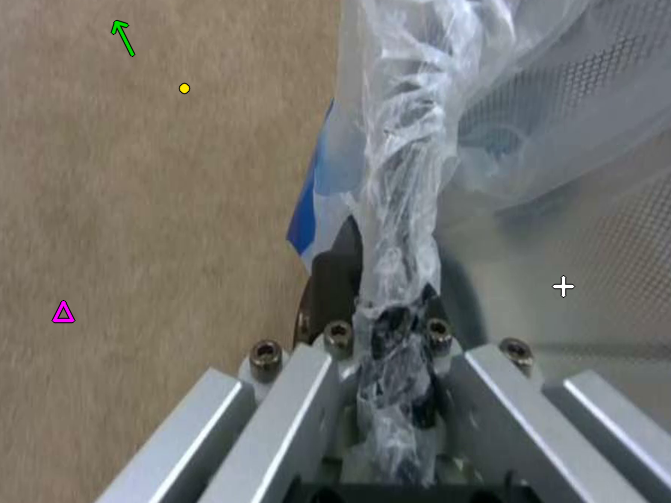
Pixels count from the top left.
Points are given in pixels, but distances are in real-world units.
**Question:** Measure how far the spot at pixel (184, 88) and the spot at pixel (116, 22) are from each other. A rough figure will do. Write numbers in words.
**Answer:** Eleven centimetres.

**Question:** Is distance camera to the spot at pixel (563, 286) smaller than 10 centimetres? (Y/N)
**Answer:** N.

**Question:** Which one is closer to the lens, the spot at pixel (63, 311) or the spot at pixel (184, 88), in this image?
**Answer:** The spot at pixel (63, 311).

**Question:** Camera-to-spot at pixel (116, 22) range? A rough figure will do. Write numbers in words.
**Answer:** Forty-six centimetres.

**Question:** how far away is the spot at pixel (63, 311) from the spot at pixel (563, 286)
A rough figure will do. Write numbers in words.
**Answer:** Forty-three centimetres.

